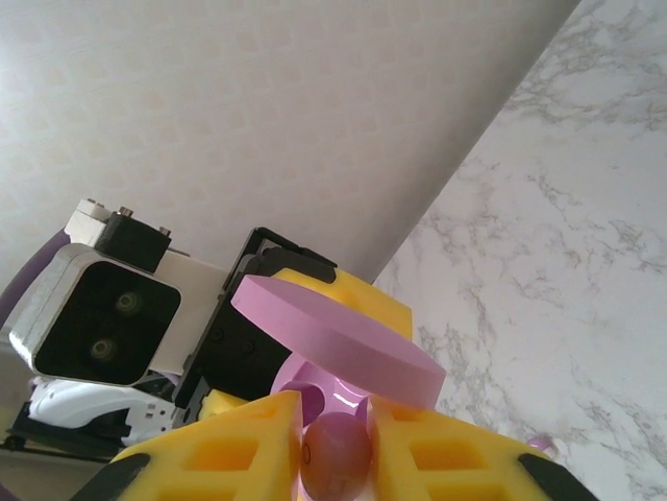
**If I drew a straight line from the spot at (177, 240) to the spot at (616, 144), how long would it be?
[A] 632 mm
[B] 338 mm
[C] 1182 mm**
A

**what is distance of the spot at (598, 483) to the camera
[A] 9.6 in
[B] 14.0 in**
B

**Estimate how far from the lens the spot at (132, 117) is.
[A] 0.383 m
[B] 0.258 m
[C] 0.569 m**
C

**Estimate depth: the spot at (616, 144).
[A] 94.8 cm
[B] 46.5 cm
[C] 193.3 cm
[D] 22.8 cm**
B

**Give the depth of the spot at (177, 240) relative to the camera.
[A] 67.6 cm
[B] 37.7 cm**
A

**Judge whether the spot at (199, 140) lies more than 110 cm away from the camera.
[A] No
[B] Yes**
A

